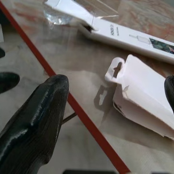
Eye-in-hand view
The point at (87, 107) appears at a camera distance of 0.14 m.
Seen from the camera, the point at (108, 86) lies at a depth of 0.17 m.
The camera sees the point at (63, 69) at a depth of 0.17 m.
